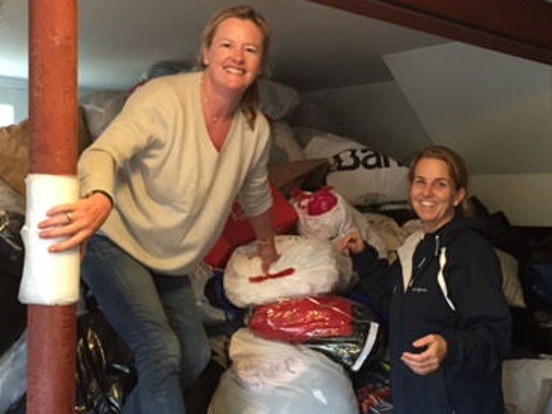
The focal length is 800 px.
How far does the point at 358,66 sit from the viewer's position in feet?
13.7

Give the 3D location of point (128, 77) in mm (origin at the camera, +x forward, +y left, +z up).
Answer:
(4539, 821, 721)

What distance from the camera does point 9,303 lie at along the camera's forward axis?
95.9 inches

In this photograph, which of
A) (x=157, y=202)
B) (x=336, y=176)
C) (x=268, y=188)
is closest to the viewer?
(x=157, y=202)

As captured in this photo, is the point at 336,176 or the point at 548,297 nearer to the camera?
the point at 548,297

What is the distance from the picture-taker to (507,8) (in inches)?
110

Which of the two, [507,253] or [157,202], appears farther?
[507,253]

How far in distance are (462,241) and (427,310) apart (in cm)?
18

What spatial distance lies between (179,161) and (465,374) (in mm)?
829

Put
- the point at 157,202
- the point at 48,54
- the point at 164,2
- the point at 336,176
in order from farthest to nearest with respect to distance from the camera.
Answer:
the point at 336,176 → the point at 164,2 → the point at 157,202 → the point at 48,54

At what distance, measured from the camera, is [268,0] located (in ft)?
9.81

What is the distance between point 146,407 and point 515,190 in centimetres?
285

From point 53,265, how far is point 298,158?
244 cm

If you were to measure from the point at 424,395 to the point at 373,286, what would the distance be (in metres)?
0.41

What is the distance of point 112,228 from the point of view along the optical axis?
1.86 metres

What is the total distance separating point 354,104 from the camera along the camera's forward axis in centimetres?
475

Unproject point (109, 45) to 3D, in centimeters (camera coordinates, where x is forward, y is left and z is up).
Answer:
(375, 77, 74)

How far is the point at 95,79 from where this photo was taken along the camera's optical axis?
462cm

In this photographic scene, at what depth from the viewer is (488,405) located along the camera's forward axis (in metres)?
1.89

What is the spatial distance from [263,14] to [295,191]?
0.73 meters

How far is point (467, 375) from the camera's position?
6.08 feet

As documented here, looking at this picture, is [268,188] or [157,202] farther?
[268,188]

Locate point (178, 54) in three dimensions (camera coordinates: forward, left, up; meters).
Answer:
(3.93, 0.47, 0.74)
